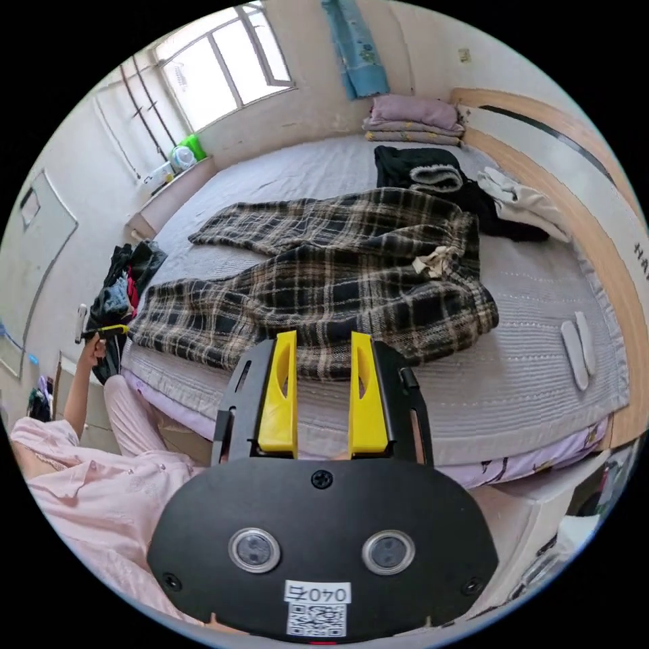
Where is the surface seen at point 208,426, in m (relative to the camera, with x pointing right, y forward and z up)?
(-0.229, 0.299, -0.180)

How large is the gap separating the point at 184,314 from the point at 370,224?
51.4 cm

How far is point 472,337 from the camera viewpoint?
223 mm

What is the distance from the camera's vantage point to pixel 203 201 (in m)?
0.988

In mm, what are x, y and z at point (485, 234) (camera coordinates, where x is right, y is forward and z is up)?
(416, 352, 255)

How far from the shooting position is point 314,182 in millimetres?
662

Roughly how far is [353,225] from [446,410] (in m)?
0.432

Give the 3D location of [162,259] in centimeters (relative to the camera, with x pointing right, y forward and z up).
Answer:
(-81.9, 69.3, 36.2)

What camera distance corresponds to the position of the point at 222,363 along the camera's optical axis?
31.9 centimetres

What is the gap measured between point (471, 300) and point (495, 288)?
140mm

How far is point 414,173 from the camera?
31.5 cm

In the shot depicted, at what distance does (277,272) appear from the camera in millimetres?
358

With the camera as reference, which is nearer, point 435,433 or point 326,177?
point 435,433

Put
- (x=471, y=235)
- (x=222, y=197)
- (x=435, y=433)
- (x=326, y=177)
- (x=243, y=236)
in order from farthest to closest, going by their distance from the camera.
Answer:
(x=222, y=197)
(x=326, y=177)
(x=243, y=236)
(x=471, y=235)
(x=435, y=433)

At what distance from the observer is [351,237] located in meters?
0.404

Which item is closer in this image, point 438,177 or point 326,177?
point 438,177

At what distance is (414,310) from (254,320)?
0.896ft

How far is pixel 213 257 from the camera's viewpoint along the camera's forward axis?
53.0 centimetres

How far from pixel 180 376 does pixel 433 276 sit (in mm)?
554

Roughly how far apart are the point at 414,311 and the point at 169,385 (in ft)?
1.729

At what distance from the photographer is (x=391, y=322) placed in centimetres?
25.6

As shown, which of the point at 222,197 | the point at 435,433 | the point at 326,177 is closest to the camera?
the point at 435,433

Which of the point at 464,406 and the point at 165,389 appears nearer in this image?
the point at 464,406
